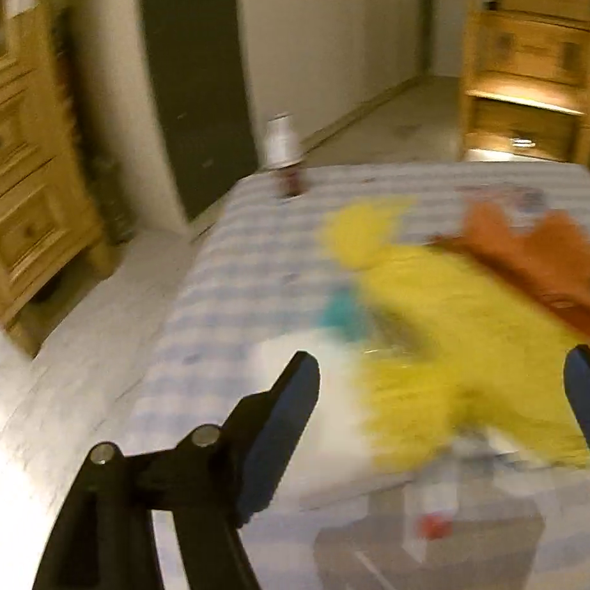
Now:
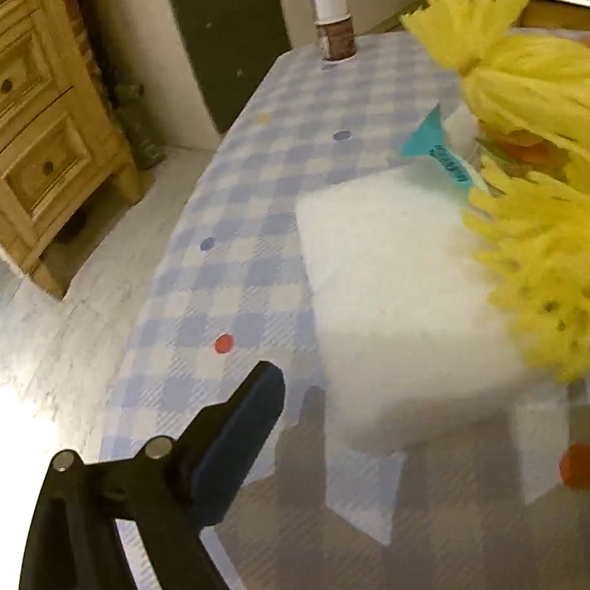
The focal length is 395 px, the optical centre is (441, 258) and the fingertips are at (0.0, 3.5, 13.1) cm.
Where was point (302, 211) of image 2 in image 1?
[254, 354]
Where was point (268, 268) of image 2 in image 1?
[235, 385]
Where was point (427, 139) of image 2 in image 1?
[343, 305]
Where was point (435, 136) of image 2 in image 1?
[347, 304]
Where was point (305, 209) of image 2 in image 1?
[261, 349]
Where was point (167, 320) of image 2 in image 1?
[163, 415]
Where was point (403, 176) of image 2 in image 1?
[324, 334]
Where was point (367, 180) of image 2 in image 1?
[301, 334]
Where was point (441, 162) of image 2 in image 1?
[347, 328]
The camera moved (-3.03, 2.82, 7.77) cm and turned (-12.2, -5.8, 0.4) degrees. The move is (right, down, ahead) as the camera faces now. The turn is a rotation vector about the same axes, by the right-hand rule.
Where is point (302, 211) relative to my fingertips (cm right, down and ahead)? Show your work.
Match in image 1: (254, 354)
Lens distortion: too large to triangulate
Depth ~ 14.6 cm
Right of the camera ~ -5.4 cm
Down from the camera ~ -1.8 cm
Offset = (right, down, depth) - fingertips = (-5.4, -1.8, 14.6) - (0.0, 3.5, 13.1) = (-5.4, -5.3, 1.5) cm
If I closed now, would that point be between the fingertips? no
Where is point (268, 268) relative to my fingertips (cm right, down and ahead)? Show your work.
Match in image 1: (235, 385)
Lens distortion: too large to triangulate
Depth ~ 16.7 cm
Right of the camera ~ -7.8 cm
Down from the camera ~ 0.5 cm
Offset = (right, down, depth) - fingertips = (-7.8, 0.5, 16.7) - (0.0, 3.5, 13.1) = (-7.8, -3.0, 3.6) cm
If I closed now, would that point be between the fingertips? no
